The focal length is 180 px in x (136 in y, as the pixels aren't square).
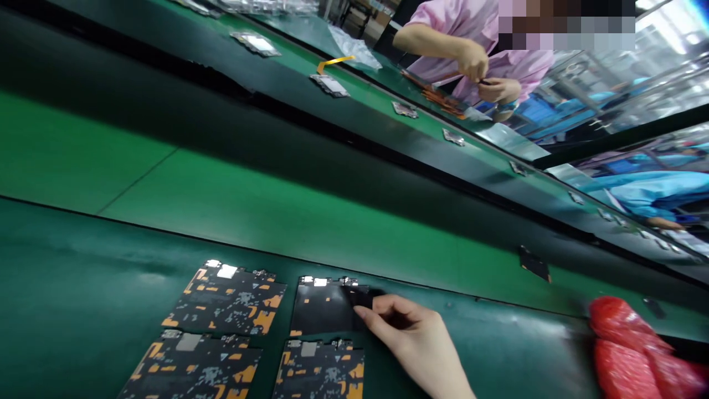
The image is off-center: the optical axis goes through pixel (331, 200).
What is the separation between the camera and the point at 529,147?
0.804 metres

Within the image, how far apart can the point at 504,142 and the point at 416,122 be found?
1.600ft

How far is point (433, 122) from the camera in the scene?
0.552m

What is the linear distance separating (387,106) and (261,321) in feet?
2.138

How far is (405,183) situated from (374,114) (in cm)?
26.4

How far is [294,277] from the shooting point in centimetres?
20.8

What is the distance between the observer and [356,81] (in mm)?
485

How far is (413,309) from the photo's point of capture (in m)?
0.193

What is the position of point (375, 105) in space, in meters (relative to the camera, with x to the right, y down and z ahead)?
(0.119, -0.342, 0.477)

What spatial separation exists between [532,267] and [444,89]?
0.916 metres

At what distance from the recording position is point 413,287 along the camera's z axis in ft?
0.837

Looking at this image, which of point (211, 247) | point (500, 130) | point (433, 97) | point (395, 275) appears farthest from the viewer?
point (500, 130)

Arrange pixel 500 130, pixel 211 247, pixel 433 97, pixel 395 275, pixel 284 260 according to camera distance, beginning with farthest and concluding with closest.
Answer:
1. pixel 500 130
2. pixel 433 97
3. pixel 395 275
4. pixel 284 260
5. pixel 211 247

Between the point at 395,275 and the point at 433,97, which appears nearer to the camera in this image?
the point at 395,275

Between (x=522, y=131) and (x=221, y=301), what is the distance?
3904 millimetres

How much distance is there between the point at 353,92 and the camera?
0.459 meters

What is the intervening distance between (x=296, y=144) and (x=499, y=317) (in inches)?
20.34

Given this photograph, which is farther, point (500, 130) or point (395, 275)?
point (500, 130)

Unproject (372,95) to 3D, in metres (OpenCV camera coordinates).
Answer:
(0.111, -0.385, 0.487)

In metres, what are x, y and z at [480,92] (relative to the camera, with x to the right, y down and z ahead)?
(0.510, -0.493, 0.602)

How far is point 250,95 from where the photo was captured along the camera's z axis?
31.5cm

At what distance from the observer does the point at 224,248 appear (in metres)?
0.195

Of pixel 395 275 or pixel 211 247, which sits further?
pixel 395 275
